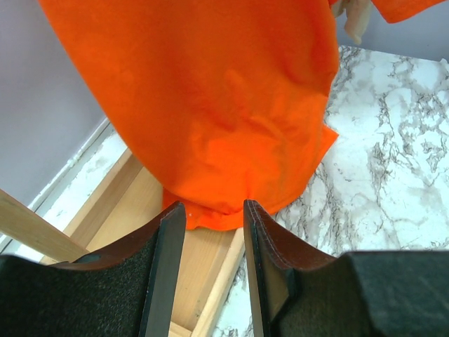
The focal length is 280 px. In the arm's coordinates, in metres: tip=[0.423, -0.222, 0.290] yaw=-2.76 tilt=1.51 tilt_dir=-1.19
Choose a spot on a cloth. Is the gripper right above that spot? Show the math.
Cloth: at (212, 88)
Where the gripper would land: (231, 305)
Error right in the picture ≈ -0.014 m
Error up in the picture ≈ 0.228 m
Picture right, in the arm's axes = (cos(yaw), sin(yaw)) = (cos(-2.76), sin(-2.76)) = (-0.928, -0.372)
Picture up, in the arm's axes = (-sin(yaw), cos(yaw)) = (0.372, -0.928)
Move = error right × picture right + error up × picture up = -0.014 × (-0.928, -0.372) + 0.228 × (0.372, -0.928) = (0.098, -0.206) m
New position = tip + move = (0.423, -0.222) + (0.098, -0.206) = (0.521, -0.428) m
Length of the move = √(0.098² + (-0.206)²) = 0.228 m
Lined up (within 0.02 m)? 0.228 ≥ 0.02, so no
